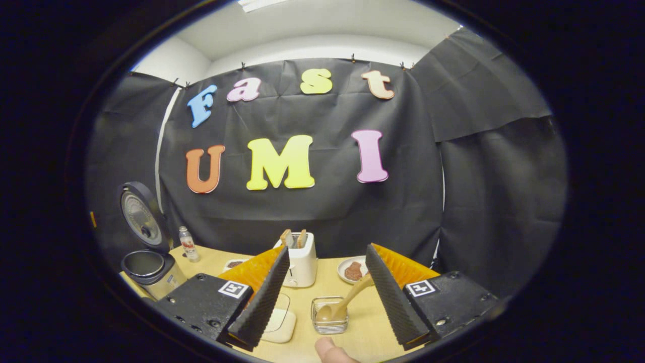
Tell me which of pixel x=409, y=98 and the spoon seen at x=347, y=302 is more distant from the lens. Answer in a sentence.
The farther one is pixel x=409, y=98.
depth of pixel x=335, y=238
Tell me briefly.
Somewhere near 787 millimetres.
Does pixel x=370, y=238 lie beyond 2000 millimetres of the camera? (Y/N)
N.
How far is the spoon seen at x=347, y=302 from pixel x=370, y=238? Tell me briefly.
About 569 millimetres apart.
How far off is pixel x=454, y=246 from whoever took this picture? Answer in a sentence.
I'd estimate 621 millimetres.
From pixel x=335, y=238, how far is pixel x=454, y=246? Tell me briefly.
roughly 699 millimetres
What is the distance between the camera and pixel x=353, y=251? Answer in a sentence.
It's 785 millimetres away.
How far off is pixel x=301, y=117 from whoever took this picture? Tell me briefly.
Around 824 millimetres.
